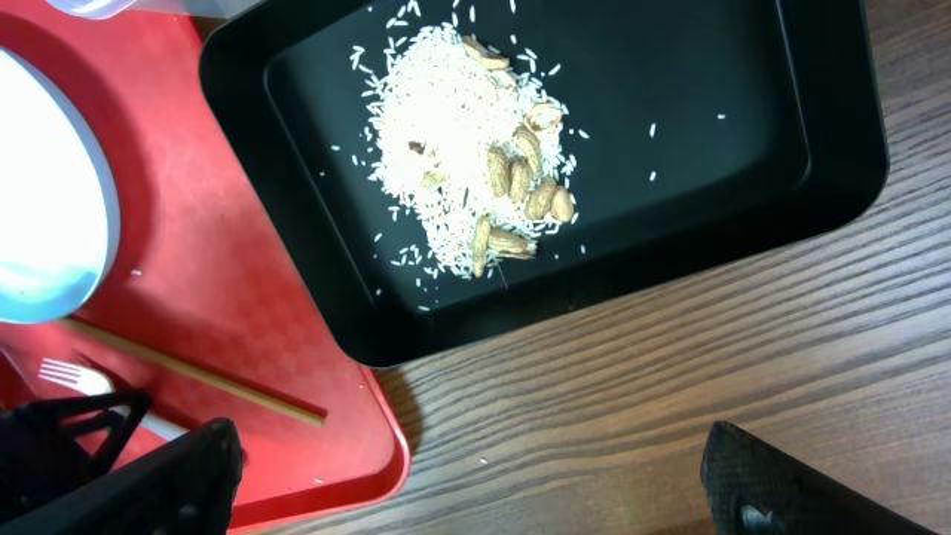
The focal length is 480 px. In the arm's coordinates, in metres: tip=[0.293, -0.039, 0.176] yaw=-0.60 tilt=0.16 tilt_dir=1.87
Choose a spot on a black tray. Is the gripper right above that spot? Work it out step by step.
Black tray: at (770, 173)
Going straight down, the gripper lands at: (514, 224)
Error right in the picture: about 0.127 m
Error up in the picture: about 0.031 m
Picture right, in the arm's axes = (cos(yaw), sin(yaw)) = (cos(-0.60), sin(-0.60)) = (0.825, -0.565)
Picture up, in the arm's axes = (-sin(yaw), cos(yaw)) = (0.565, 0.825)
Move = error right * picture right + error up * picture up = 0.127 * (0.825, -0.565) + 0.031 * (0.565, 0.825) = (0.122, -0.046) m
Target = tip + move = (0.293, -0.039) + (0.122, -0.046) = (0.415, -0.085) m
Length of the move = sqrt(0.122^2 + (-0.046)^2) = 0.130 m
Lined up (within 0.02 m)? 0.130 >= 0.02, so no
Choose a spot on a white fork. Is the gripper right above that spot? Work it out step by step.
White fork: at (75, 376)
Going straight down, the gripper lands at: (514, 224)
Error right in the picture: about -0.326 m
Error up in the picture: about -0.133 m
Picture right, in the arm's axes = (cos(yaw), sin(yaw)) = (cos(-0.60), sin(-0.60)) = (0.825, -0.565)
Picture up, in the arm's axes = (-sin(yaw), cos(yaw)) = (0.565, 0.825)
Move = error right * picture right + error up * picture up = -0.326 * (0.825, -0.565) + (-0.133) * (0.565, 0.825) = (-0.344, 0.074) m
Target = tip + move = (0.293, -0.039) + (-0.344, 0.074) = (-0.051, 0.035) m
Length of the move = sqrt((-0.344)^2 + 0.074^2) = 0.352 m
Lined up (within 0.02 m)? 0.352 >= 0.02, so no
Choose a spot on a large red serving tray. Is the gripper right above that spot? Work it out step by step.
Large red serving tray: at (199, 296)
Going straight down, the gripper lands at: (514, 224)
Error right in the picture: about -0.206 m
Error up in the picture: about -0.060 m
Picture right, in the arm's axes = (cos(yaw), sin(yaw)) = (cos(-0.60), sin(-0.60)) = (0.825, -0.565)
Picture up, in the arm's axes = (-sin(yaw), cos(yaw)) = (0.565, 0.825)
Move = error right * picture right + error up * picture up = -0.206 * (0.825, -0.565) + (-0.060) * (0.565, 0.825) = (-0.204, 0.067) m
Target = tip + move = (0.293, -0.039) + (-0.204, 0.067) = (0.089, 0.028) m
Length of the move = sqrt((-0.204)^2 + 0.067^2) = 0.215 m
Lined up (within 0.02 m)? 0.215 >= 0.02, so no
